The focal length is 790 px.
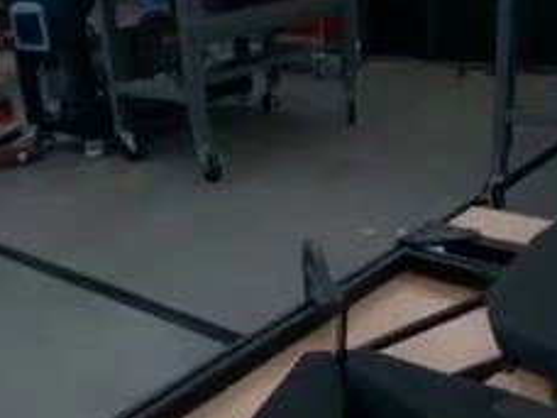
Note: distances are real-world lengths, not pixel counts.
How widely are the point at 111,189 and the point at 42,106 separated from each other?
0.890 m

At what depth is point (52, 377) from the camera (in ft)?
7.058

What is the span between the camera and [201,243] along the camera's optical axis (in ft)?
9.629

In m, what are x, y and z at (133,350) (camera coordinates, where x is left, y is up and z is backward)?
(0.419, -0.410, -2.260)

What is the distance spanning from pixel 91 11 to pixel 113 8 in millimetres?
185

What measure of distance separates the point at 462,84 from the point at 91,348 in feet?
10.840

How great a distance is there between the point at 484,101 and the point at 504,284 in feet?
14.376

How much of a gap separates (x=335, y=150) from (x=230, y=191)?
0.664 metres

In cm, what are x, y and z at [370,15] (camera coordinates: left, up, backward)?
(-60.4, 127.1, -531.1)

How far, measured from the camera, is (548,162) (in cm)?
336.3

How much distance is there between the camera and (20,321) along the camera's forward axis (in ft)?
8.115

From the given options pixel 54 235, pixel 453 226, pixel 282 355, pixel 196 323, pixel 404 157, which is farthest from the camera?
pixel 404 157

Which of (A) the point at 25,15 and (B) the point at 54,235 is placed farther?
(A) the point at 25,15

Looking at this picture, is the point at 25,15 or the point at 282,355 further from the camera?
the point at 25,15

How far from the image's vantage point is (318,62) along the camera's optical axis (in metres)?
5.070

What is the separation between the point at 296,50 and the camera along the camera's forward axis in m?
4.068

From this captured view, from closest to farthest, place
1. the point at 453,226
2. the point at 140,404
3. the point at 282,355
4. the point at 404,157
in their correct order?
1. the point at 140,404
2. the point at 282,355
3. the point at 453,226
4. the point at 404,157

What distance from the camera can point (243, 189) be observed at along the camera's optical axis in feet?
11.198

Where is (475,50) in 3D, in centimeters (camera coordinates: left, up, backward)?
(-121.7, 97.9, -496.3)

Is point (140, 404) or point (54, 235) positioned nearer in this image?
point (140, 404)

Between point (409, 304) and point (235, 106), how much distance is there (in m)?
4.177

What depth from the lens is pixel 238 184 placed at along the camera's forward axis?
348.6 centimetres

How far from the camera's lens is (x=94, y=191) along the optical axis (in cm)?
357.0
